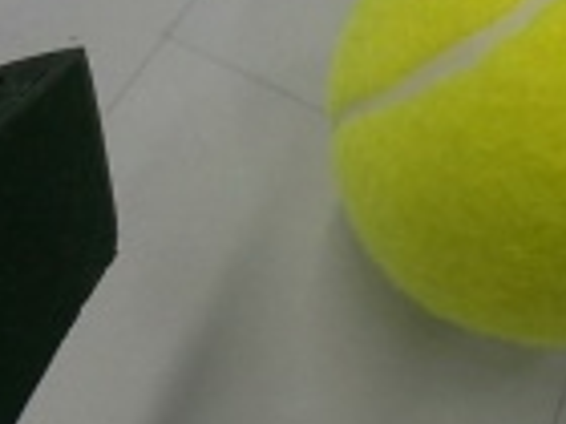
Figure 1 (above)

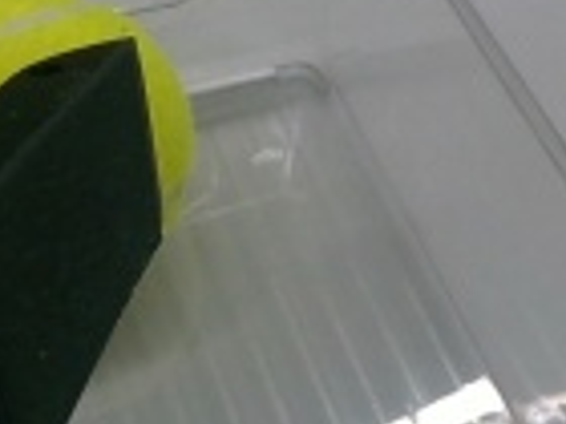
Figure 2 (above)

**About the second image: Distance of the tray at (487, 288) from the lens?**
about 0.215 m

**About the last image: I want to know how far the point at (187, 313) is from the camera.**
about 0.210 m

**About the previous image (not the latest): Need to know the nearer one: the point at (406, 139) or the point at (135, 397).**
the point at (406, 139)

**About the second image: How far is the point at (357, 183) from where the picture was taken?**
about 0.233 m

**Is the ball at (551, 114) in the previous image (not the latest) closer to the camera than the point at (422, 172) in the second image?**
yep

